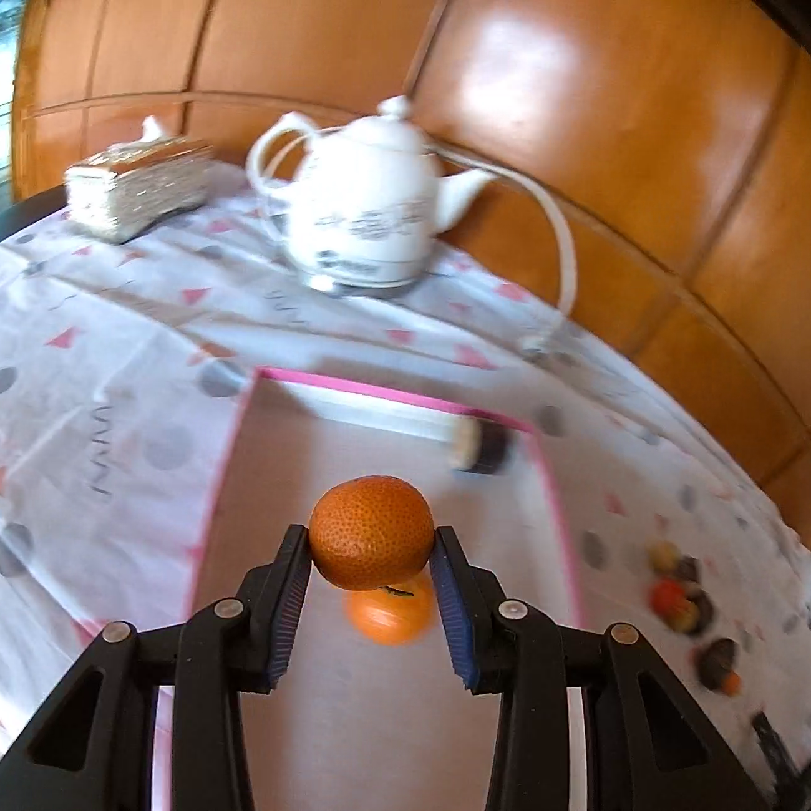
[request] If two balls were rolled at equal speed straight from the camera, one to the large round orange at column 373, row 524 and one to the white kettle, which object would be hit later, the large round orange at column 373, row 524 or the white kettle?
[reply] The white kettle
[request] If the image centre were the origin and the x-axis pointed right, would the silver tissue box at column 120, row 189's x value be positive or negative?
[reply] Negative
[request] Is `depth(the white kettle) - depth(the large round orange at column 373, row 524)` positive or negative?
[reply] Positive
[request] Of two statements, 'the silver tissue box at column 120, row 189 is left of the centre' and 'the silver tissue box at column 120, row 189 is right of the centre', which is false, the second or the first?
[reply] The second
